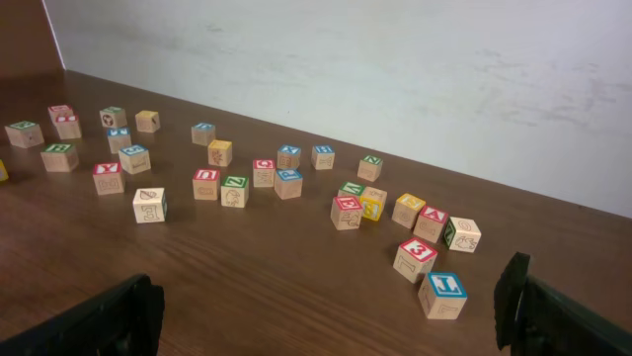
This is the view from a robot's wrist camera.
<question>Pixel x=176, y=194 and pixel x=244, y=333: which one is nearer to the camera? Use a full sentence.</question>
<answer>Of pixel x=176, y=194 and pixel x=244, y=333, the camera is closer to pixel x=244, y=333.</answer>
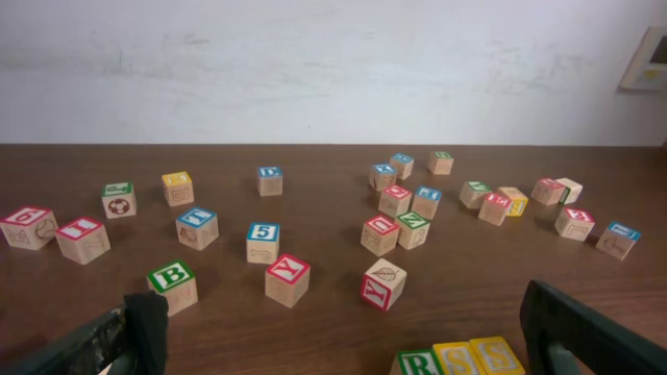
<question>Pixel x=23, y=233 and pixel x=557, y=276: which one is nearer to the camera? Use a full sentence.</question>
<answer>Of pixel x=23, y=233 and pixel x=557, y=276, the camera is closer to pixel x=23, y=233.</answer>
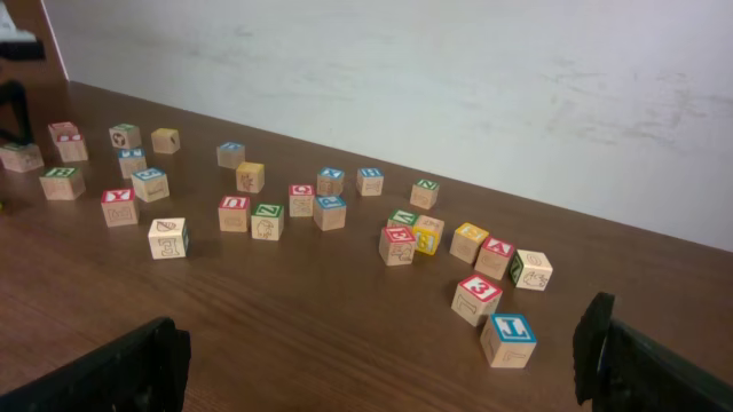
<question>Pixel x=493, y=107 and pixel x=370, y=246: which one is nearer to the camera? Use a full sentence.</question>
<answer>Of pixel x=493, y=107 and pixel x=370, y=246, the camera is closer to pixel x=370, y=246.</answer>
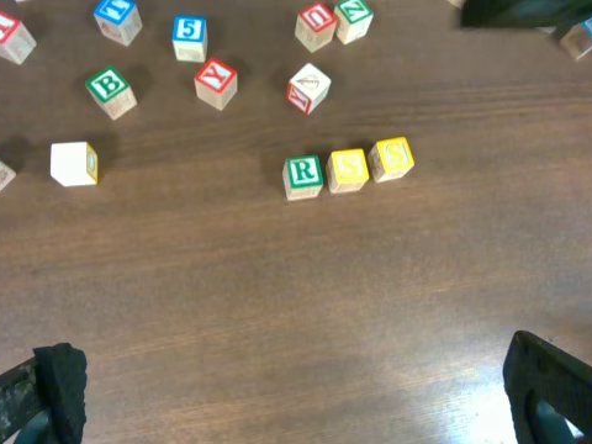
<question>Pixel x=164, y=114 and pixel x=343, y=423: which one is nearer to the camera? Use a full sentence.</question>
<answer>Of pixel x=164, y=114 and pixel x=343, y=423, the camera is closer to pixel x=343, y=423.</answer>
